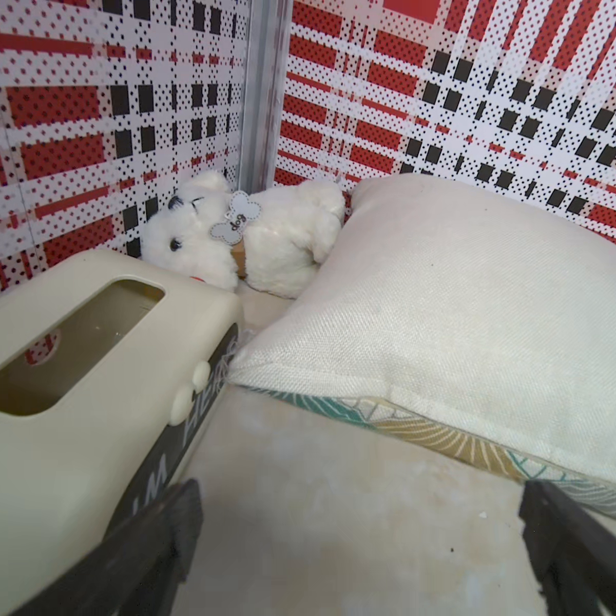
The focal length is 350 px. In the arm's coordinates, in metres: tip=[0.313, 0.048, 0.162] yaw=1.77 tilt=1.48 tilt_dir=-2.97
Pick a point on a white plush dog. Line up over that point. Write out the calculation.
White plush dog: pixel (251, 234)
Where the gripper would land: below the picture
Error right in the picture ~ -0.095 m
Error up in the picture ~ 0.289 m
Picture right, in the arm's axes = (cos(yaw), sin(yaw)) = (cos(1.77), sin(1.77)) = (-0.198, 0.980)
Picture up, in the arm's axes = (-sin(yaw), cos(yaw)) = (-0.980, -0.198)
Move = error right * picture right + error up * picture up = -0.095 * (-0.198, 0.980) + 0.289 * (-0.980, -0.198) = (-0.264, -0.150) m
Target = tip + move = (0.313, 0.048) + (-0.264, -0.150) = (0.049, -0.102) m
Distance to move = sqrt((-0.264)**2 + (-0.150)**2) = 0.304 m
Lined up before the move (within 0.02 m)? 0.304 >= 0.02, so no
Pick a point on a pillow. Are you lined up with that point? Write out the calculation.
Pillow: pixel (500, 331)
Where the gripper would land: below the picture
Error right in the picture ~ 0.098 m
Error up in the picture ~ 0.122 m
Picture right, in the arm's axes = (cos(yaw), sin(yaw)) = (cos(1.77), sin(1.77)) = (-0.198, 0.980)
Picture up, in the arm's axes = (-sin(yaw), cos(yaw)) = (-0.980, -0.198)
Move = error right * picture right + error up * picture up = 0.098 * (-0.198, 0.980) + 0.122 * (-0.980, -0.198) = (-0.139, 0.072) m
Target = tip + move = (0.313, 0.048) + (-0.139, 0.072) = (0.174, 0.120) m
Distance to move = sqrt((-0.139)**2 + 0.072**2) = 0.157 m
Lined up (within 0.02 m)? 0.157 >= 0.02, so no
